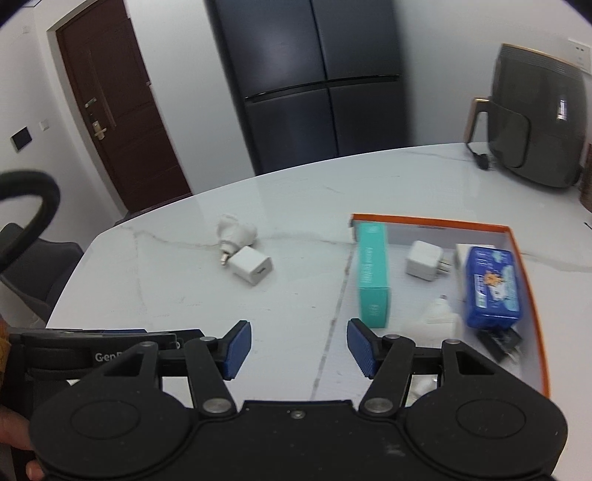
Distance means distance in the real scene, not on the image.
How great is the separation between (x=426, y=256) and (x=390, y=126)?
1255 millimetres

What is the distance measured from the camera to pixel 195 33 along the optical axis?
33.10 inches

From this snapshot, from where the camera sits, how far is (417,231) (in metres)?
0.35

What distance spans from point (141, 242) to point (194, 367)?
56.0 centimetres

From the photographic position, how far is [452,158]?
547 mm

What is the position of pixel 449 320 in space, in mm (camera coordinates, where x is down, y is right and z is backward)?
(54, 135, -216)

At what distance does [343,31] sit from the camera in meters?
0.95

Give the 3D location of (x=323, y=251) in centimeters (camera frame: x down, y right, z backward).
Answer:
(-1.2, 3.6, -40.0)

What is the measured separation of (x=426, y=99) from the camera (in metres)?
1.08

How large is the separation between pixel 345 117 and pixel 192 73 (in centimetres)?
76.8

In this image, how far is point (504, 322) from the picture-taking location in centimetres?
21.4

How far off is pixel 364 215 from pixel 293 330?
0.18 m

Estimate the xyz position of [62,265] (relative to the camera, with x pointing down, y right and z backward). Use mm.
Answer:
(29, -1232, -1059)

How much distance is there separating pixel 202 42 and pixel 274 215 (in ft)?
3.36

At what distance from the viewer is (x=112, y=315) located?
0.39m

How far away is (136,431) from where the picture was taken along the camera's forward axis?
4.2 cm

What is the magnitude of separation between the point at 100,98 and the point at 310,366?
2.52 m

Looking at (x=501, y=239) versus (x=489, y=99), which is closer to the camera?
(x=501, y=239)

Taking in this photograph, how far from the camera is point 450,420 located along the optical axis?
0.05 metres

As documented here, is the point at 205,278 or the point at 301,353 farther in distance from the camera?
the point at 205,278

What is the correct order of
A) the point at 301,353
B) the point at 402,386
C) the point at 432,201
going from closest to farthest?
the point at 402,386
the point at 301,353
the point at 432,201

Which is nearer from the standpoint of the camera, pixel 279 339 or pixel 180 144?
pixel 279 339

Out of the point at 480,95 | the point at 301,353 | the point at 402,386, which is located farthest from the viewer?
the point at 480,95
